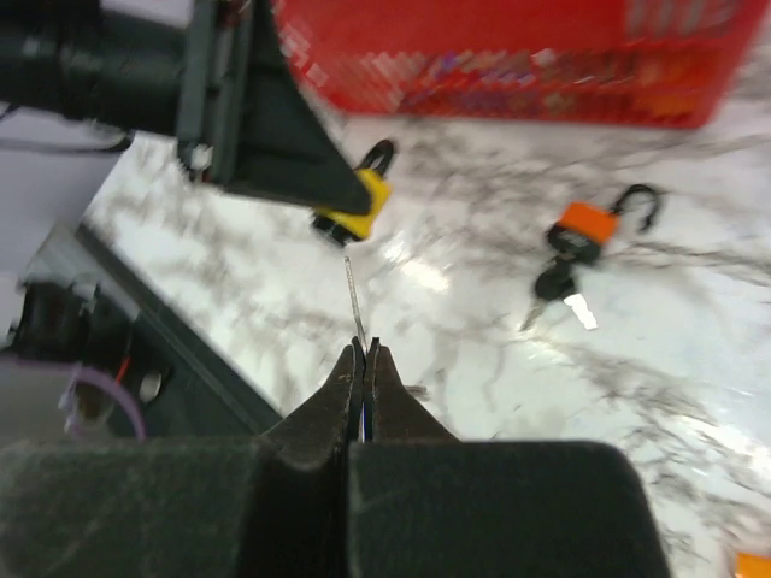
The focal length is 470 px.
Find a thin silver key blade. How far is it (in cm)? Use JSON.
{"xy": [576, 304], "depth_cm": 38.7}
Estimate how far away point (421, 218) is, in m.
0.472
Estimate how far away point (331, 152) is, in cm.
25.0
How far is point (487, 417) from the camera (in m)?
0.391
